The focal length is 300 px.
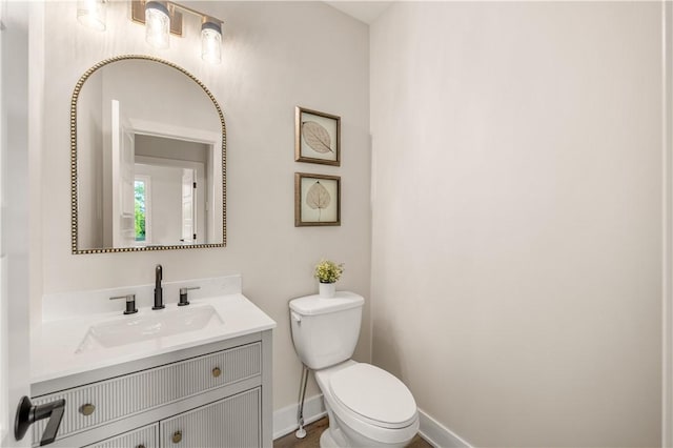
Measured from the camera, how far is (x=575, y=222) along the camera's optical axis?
3.75 feet

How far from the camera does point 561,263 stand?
119cm

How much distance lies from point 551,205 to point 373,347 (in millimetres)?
1453

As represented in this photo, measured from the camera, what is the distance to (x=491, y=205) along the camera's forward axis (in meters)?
1.41

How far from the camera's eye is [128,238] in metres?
1.34

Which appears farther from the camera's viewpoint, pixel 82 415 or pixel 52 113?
pixel 52 113

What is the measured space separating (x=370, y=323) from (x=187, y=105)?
1.75 meters

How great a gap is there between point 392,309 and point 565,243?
1.06 metres

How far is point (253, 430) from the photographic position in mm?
1157

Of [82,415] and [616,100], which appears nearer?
[82,415]

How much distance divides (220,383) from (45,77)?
1372 mm

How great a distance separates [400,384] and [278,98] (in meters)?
1.66

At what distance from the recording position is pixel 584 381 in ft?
3.74

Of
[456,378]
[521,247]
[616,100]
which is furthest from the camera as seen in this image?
[456,378]

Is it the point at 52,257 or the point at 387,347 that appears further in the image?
the point at 387,347

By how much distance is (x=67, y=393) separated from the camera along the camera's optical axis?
2.78 ft

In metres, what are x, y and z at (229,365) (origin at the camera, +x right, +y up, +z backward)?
(-0.39, -0.52, -1.10)

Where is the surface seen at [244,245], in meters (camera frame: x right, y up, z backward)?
(-0.50, -0.12, -1.63)

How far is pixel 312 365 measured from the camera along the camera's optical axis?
1649 millimetres

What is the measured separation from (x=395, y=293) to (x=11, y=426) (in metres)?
1.71

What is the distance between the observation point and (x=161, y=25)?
52.2 inches

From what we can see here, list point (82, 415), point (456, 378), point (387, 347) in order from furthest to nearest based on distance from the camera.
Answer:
point (387, 347), point (456, 378), point (82, 415)

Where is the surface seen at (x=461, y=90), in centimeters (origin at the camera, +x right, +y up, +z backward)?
(64, 68, -153)
